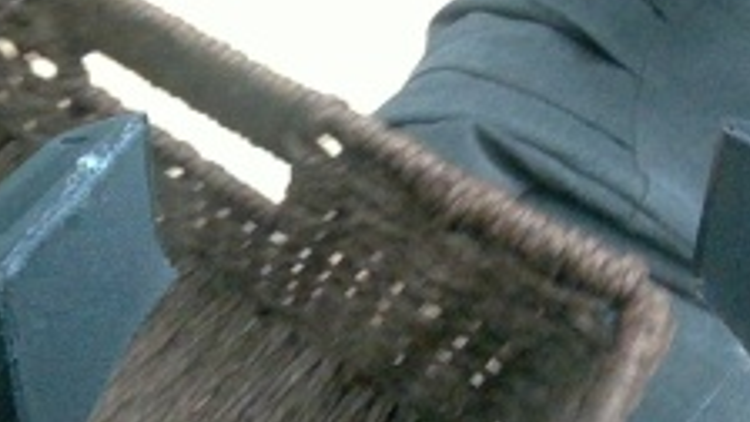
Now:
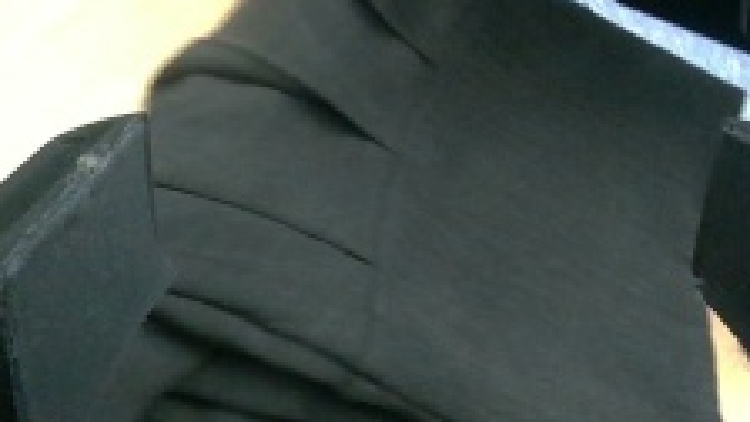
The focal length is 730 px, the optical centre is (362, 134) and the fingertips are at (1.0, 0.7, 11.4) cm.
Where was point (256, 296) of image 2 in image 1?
[567, 148]
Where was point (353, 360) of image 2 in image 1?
[636, 198]
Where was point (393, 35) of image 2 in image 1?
out of view
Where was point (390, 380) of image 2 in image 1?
[663, 218]
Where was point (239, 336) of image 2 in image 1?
[557, 173]
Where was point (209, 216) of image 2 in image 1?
[520, 101]
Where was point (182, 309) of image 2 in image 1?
[521, 149]
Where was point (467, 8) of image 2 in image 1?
out of view
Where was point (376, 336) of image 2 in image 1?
[650, 189]
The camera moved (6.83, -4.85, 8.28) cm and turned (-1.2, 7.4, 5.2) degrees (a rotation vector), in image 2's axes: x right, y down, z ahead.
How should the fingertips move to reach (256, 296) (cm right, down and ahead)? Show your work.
Same point in image 1: (567, 148)
Lens distortion: small
Corrected for the turn = (567, 148) rotated by (1.2, -7.4, -5.2) degrees = (468, 119)
Parallax in x = 468 - 256 = 212 px
Pixels from centre = 468 - 362 = 106 px
Depth = (focal length * move right - pixels from centre * move ahead) / parallax = (730 * 6.83 - 106 * 8.28) / 212 = (4985.9 - 877.68) / 212 = 4108.22 / 212 = 19.4 cm
Right of the camera = (x - centre x) * depth / focal length = (256 - 362) * 19.4 / 730 = -2.8 cm
Down from the camera = (y - centre y) * depth / focal length = (296 - 134) * 19.4 / 730 = 4.3 cm
Offset = (right, down, depth) - fingertips = (-2.8, 4.3, 19.4) - (1.0, 0.7, 11.4) = (-3.8, 3.6, 8.0) cm
Between the fingers? no
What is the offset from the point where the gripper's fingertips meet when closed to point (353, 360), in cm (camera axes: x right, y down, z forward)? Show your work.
Same point in image 1: (636, 198)
Lens distortion: small
Corrected for the turn = (636, 198) rotated by (1.2, -7.4, -5.2) degrees = (536, 161)
Parallax in y = 161 - 360 = -199 px
Pixels from centre = 161 - 134 = 27 px
Depth = (focal length * move down - pixels from centre * move ahead) / parallax = (730 * (-4.85) - 27 * 8.28) / (-199) = (-3540.5 - 223.56) / (-199) = -3764.06 / (-199) = 18.9 cm
Right of the camera = (x - centre x) * depth / focal length = (353 - 362) * 18.9 / 730 = -0.2 cm
Down from the camera = (y - centre y) * depth / focal length = (360 - 134) * 18.9 / 730 = 5.9 cm
Offset = (right, down, depth) - fingertips = (-0.2, 5.9, 18.9) - (1.0, 0.7, 11.4) = (-1.2, 5.2, 7.5) cm
Between the fingers? no
